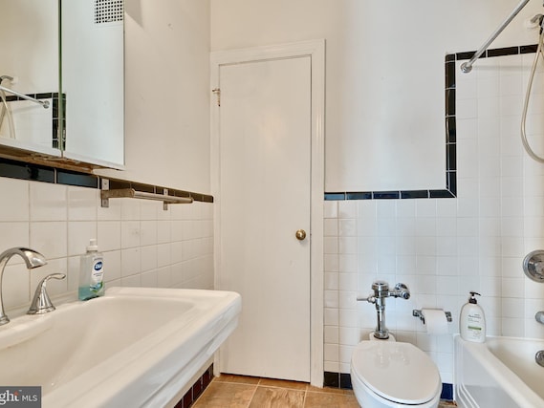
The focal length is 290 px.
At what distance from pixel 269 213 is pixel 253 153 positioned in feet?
1.27

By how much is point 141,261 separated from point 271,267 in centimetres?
78

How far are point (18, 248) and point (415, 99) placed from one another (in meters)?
1.80

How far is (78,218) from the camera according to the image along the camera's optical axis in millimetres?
955

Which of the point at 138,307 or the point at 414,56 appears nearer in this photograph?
the point at 138,307

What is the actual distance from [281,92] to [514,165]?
134cm

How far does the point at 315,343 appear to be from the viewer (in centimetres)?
170

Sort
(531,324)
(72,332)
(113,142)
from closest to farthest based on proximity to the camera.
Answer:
(72,332)
(113,142)
(531,324)

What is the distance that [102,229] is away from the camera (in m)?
1.04

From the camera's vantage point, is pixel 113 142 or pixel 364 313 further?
pixel 364 313

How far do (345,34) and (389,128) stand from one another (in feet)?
2.03

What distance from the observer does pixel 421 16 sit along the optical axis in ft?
5.28

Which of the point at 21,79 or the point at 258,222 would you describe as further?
the point at 258,222

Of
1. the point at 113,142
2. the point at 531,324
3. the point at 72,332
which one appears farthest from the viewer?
the point at 531,324

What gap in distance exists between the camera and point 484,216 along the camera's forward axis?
1523 millimetres

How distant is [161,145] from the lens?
1386 millimetres

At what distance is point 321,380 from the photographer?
5.52ft

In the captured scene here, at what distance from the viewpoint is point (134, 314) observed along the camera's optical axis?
2.82 feet

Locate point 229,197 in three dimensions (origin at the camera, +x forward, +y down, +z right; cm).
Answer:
(185, -4, -26)

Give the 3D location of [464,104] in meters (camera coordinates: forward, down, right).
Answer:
(1.56, -0.55, 1.06)

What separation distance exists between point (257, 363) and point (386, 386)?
90cm

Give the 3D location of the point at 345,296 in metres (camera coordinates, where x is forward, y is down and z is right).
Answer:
(1.68, 0.54, 0.43)

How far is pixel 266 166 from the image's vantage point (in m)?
1.79
